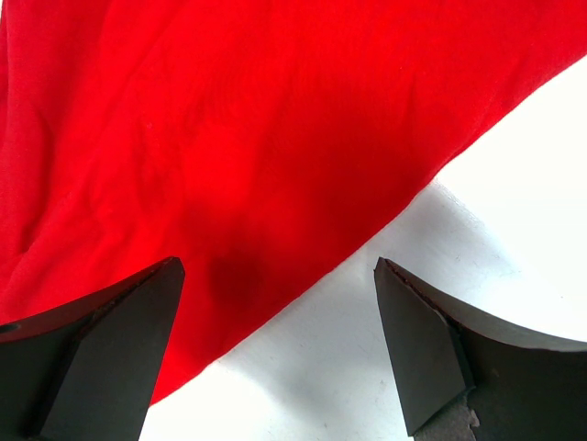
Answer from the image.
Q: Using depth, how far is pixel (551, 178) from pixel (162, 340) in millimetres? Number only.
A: 159
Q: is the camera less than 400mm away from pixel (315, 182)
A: yep
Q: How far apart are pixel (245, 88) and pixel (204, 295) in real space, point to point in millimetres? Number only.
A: 104
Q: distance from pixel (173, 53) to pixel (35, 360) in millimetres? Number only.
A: 139
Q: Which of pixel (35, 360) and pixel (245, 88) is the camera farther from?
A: pixel (245, 88)
